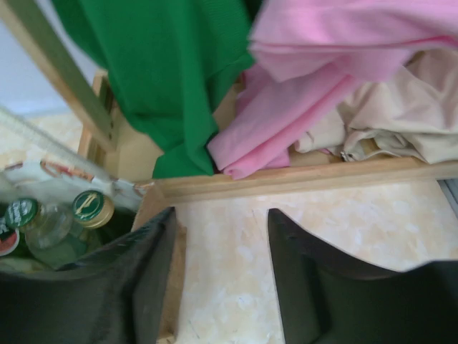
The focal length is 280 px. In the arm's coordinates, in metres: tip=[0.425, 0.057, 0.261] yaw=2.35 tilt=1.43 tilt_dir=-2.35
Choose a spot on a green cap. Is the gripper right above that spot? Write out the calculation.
Green cap: pixel (23, 211)
Where the gripper would land: (236, 290)
Error right in the image ≈ -0.168 m
Error up in the image ≈ 0.032 m
Image right, in the arm's axes = (cos(yaw), sin(yaw)) = (cos(2.35), sin(2.35)) = (-0.703, 0.711)
Image up, in the arm's axes = (-sin(yaw), cos(yaw)) = (-0.711, -0.703)
Move = error right × image right + error up × image up = -0.168 × (-0.703, 0.711) + 0.032 × (-0.711, -0.703) = (0.095, -0.142) m
New position = tip + move = (0.425, 0.057) + (0.095, -0.142) = (0.520, -0.085) m
Distance to move = √(0.095² + (-0.142)²) = 0.171 m
Lined up (within 0.02 m)? 0.171 ≥ 0.02, so no
